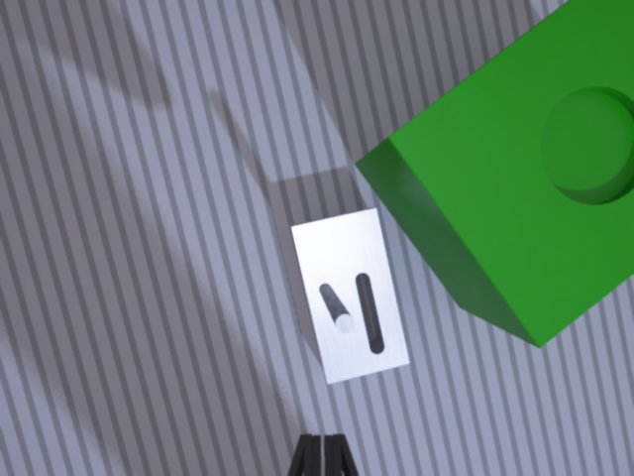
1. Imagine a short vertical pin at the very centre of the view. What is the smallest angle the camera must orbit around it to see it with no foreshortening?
About 85 degrees
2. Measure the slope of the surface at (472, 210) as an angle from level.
About 0 degrees
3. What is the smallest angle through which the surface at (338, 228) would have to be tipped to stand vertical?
About 90 degrees
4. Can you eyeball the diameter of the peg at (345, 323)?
About 0.007 m
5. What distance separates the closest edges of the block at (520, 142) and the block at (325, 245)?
About 0.008 m
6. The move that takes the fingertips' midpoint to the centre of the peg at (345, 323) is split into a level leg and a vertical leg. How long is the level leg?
About 0.029 m
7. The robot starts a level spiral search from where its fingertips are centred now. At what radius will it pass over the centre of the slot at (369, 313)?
About 0.036 m
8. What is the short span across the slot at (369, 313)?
About 0.008 m
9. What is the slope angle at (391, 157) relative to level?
About 90 degrees
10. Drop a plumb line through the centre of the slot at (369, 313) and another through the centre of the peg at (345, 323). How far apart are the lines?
About 0.026 m
